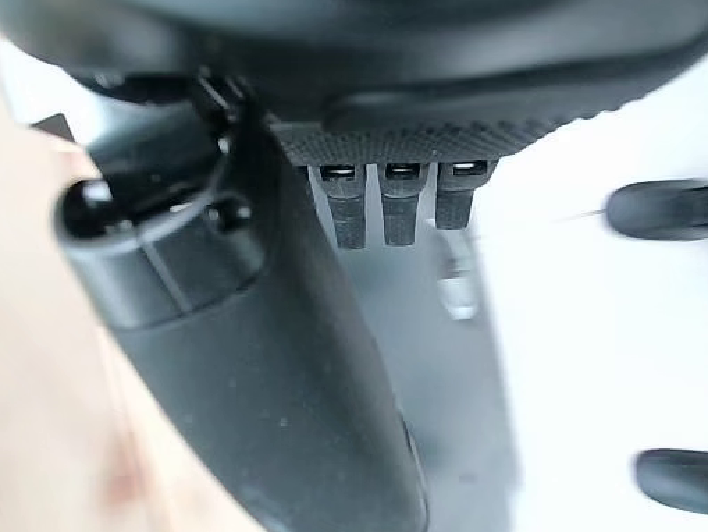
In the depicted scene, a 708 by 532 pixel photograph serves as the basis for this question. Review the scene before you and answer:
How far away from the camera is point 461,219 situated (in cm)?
16.1

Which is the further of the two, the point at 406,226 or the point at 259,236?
the point at 406,226

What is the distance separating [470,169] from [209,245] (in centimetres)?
8.4

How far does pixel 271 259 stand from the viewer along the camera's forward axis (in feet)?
0.198

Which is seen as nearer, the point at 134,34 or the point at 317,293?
the point at 134,34

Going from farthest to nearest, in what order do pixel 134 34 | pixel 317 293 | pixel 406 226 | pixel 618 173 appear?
pixel 618 173 → pixel 406 226 → pixel 317 293 → pixel 134 34

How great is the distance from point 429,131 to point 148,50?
41mm

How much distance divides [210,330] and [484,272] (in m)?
0.553

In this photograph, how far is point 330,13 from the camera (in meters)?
0.046

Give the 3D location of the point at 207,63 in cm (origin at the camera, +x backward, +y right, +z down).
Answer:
(-5.0, -1.7, -2.3)

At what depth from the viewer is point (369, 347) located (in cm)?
8.1

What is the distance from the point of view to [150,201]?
58 mm

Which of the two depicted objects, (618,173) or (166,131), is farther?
(618,173)

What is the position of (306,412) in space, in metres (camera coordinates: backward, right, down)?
(-0.073, -0.008, 0.026)

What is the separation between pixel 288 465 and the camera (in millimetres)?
78

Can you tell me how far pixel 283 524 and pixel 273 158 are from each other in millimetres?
75

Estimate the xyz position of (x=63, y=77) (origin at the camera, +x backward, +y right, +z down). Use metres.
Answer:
(-0.051, -0.035, -0.022)

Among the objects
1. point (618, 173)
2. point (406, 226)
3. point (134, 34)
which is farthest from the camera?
point (618, 173)

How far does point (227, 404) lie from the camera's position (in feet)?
0.225

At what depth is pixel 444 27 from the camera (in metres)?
0.047

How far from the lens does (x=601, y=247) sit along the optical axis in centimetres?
51.9

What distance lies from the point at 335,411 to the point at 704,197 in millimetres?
550
